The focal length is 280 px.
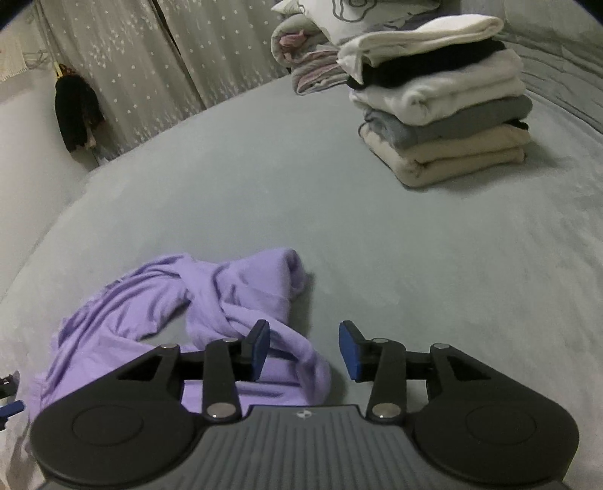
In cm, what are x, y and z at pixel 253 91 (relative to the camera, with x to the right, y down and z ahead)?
(-23.9, -81.4, 116.6)

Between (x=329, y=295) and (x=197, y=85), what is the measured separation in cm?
248.6

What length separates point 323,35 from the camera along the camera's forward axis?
26.73 inches

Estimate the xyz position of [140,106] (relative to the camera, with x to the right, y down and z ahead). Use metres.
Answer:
(-1.479, -1.403, 1.969)

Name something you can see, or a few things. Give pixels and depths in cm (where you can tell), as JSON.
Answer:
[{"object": "lilac knit garment", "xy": [234, 302]}, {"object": "wide grey plush bedspread", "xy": [377, 234], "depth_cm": 26.3}]

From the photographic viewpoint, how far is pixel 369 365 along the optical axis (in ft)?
0.29

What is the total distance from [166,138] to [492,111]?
127.1cm

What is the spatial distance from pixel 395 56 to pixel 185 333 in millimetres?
329

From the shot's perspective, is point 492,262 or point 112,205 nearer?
point 492,262

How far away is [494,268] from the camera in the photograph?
18.9 centimetres

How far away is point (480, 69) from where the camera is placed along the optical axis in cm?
19.5

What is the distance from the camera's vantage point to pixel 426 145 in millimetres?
262

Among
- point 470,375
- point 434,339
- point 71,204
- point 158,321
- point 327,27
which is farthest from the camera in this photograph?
point 71,204

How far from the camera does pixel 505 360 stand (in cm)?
14.0

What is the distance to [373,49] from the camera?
204mm

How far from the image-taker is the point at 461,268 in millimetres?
203

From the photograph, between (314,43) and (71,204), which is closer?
(314,43)

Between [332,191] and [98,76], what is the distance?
111.32 inches
